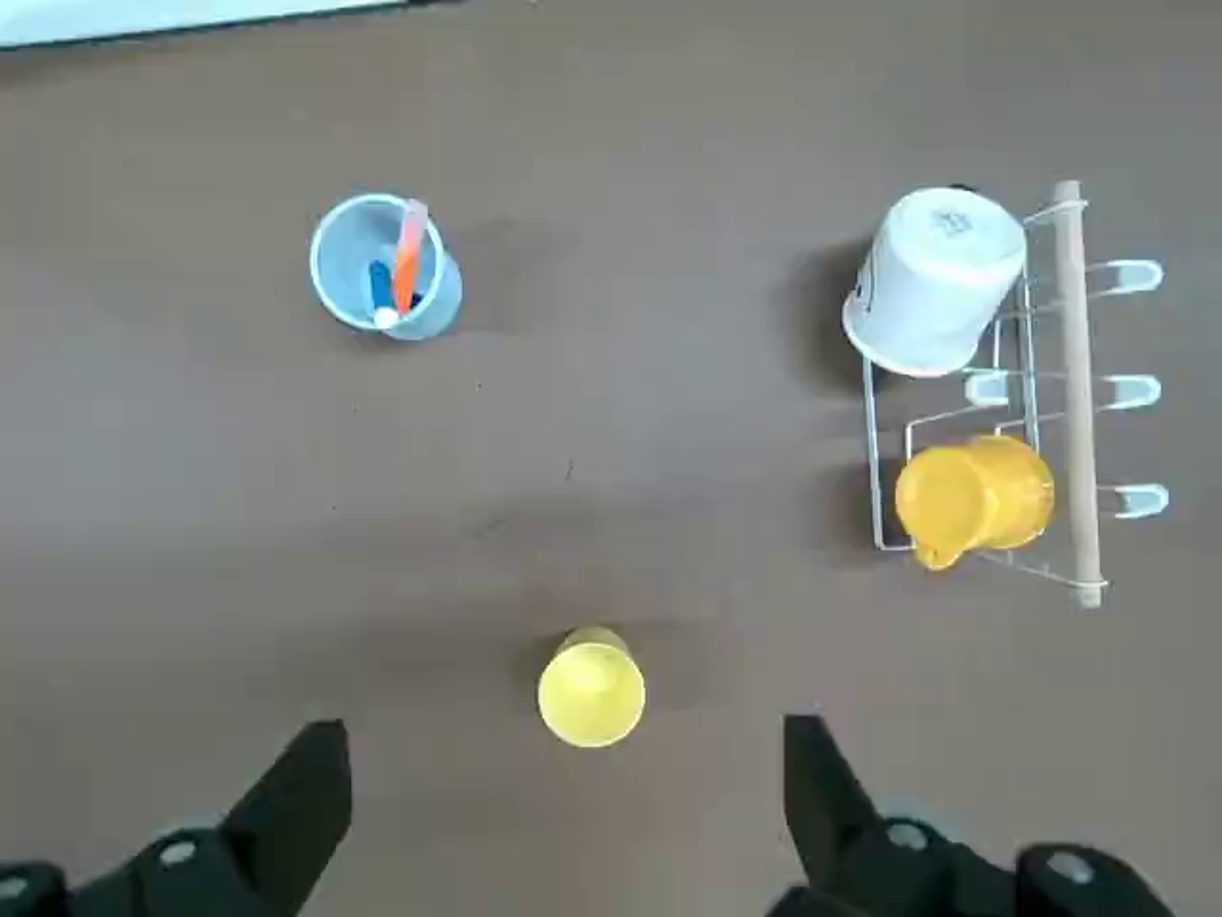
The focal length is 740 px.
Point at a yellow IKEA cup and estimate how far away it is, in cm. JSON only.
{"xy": [978, 495], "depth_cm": 43.6}
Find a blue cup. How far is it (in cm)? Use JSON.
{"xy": [358, 234], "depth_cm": 51.6}
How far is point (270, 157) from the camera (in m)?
0.58
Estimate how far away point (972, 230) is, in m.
0.45
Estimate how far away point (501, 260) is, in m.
0.59
